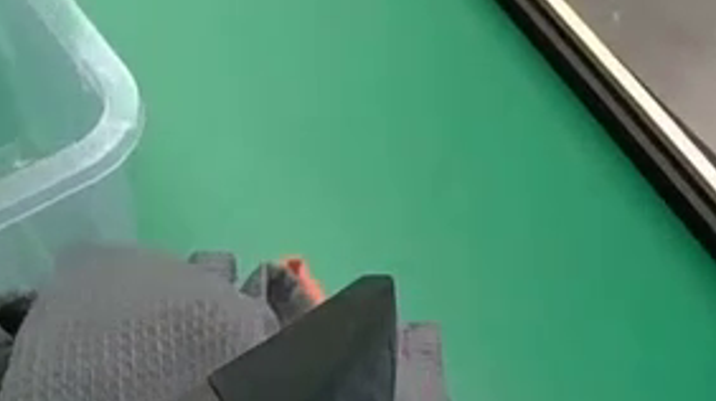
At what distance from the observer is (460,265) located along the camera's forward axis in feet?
1.42

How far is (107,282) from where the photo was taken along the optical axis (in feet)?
0.84

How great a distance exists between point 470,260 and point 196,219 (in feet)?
0.47

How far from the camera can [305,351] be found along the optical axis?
8.4 cm

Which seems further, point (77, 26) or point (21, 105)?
point (21, 105)

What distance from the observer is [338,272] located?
0.43 meters

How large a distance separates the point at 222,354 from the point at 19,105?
266mm

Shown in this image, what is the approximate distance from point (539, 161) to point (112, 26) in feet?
0.90

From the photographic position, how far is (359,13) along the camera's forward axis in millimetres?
544

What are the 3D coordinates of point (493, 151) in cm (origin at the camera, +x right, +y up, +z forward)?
(8.0, 2.9, 47.5)

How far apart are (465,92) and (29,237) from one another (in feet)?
0.92

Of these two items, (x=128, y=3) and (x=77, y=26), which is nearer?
(x=77, y=26)

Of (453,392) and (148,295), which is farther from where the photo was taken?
(453,392)

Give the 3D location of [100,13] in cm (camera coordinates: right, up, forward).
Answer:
(-15.6, 11.7, 54.4)

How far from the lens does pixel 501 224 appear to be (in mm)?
445

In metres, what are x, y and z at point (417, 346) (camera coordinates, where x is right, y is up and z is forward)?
(0.024, -0.056, 0.318)

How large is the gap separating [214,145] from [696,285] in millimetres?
277

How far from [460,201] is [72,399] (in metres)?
0.26

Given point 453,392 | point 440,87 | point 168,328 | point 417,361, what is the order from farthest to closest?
point 440,87, point 453,392, point 417,361, point 168,328

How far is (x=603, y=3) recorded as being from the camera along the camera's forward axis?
1.81m

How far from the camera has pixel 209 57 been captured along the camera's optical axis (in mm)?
522

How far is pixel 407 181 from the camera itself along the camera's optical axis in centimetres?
46.4

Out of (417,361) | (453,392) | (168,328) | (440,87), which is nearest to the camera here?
(168,328)
